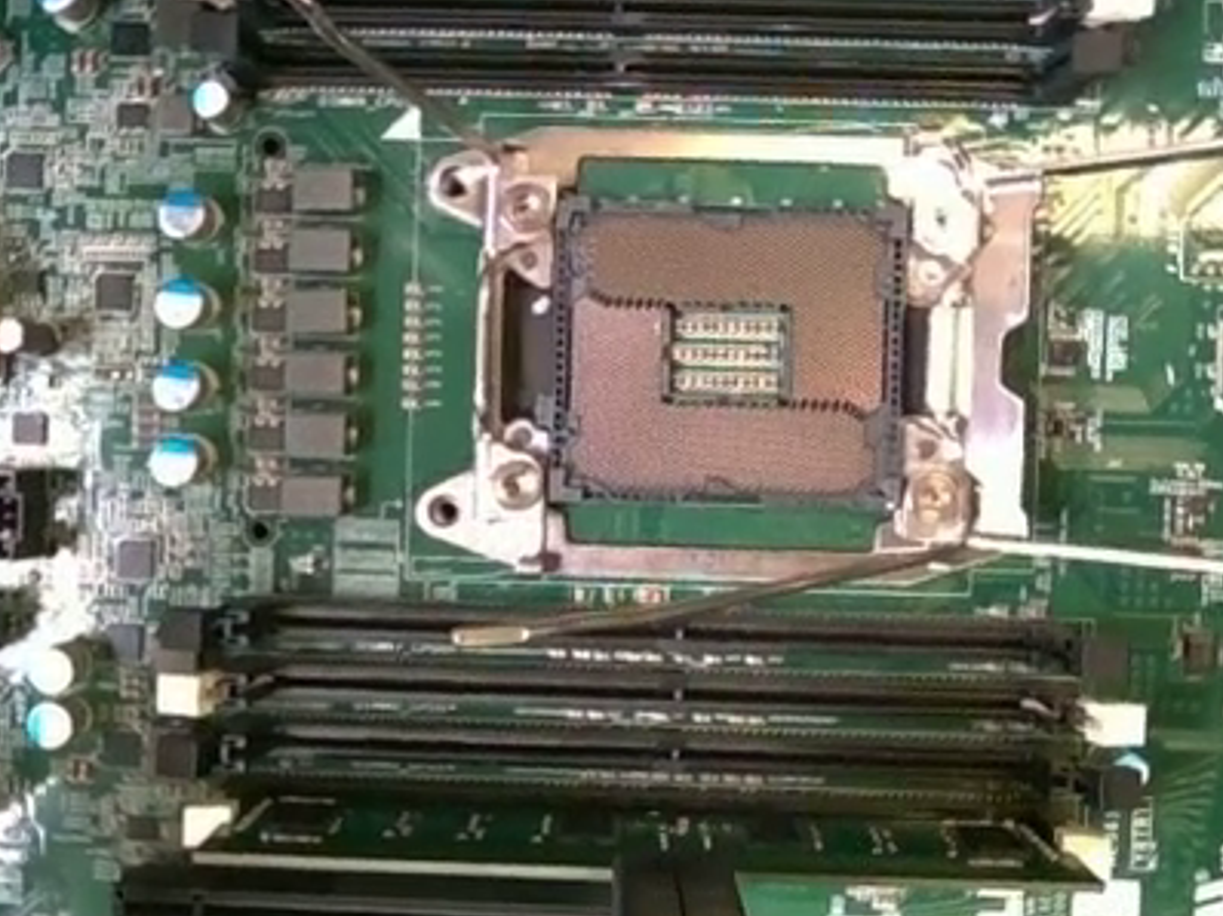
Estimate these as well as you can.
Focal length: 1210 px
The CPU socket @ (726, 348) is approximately 5.8 centimeters in width.
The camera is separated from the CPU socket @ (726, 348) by 20.6 centimeters.
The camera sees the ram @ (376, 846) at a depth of 18.3 centimeters.
